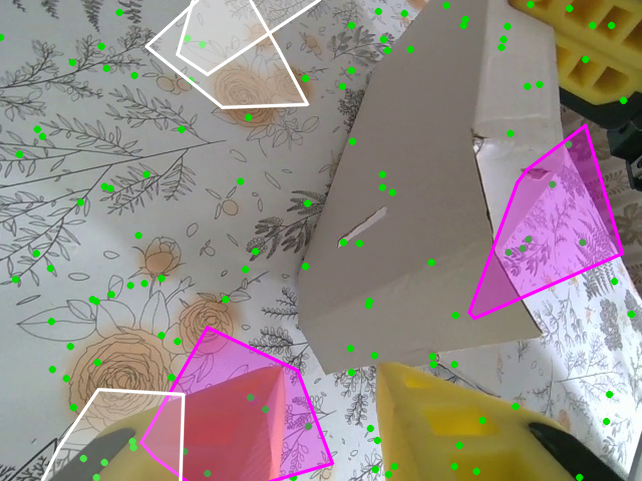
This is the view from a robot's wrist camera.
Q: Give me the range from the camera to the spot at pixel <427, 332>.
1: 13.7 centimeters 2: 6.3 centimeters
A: 1: 13.7 centimeters
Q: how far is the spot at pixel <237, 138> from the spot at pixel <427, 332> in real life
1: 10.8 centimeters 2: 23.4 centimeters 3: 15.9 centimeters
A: 3: 15.9 centimeters
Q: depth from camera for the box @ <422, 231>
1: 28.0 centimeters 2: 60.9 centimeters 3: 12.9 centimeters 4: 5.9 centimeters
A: 3: 12.9 centimeters
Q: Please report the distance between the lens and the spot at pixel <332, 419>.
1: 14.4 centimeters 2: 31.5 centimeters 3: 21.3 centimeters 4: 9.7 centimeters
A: 3: 21.3 centimeters
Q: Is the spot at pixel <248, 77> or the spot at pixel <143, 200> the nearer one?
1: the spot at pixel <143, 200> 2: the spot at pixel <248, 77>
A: 1: the spot at pixel <143, 200>
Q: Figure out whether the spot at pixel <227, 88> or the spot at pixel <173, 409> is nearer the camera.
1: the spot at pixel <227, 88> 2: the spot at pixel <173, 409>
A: 2: the spot at pixel <173, 409>
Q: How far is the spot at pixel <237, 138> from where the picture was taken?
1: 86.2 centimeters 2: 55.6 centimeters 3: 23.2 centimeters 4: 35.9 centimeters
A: 3: 23.2 centimeters
